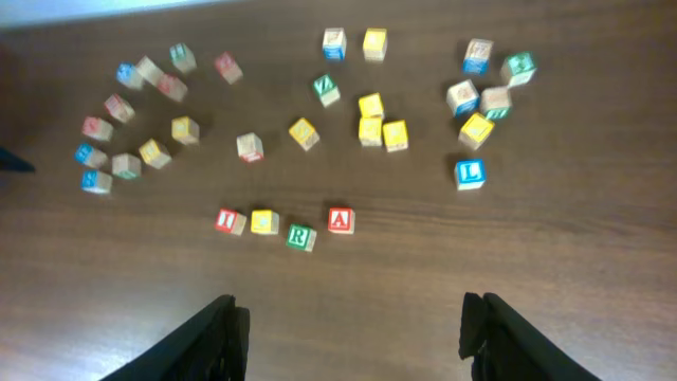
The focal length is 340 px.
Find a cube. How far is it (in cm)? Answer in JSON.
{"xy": [518, 70], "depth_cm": 46.6}
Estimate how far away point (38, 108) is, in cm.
70.3
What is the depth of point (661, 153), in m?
0.43
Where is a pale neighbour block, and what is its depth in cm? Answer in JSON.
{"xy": [250, 146], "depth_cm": 52.9}
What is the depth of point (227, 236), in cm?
53.0
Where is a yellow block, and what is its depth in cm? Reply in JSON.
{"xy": [370, 102], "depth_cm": 50.1}
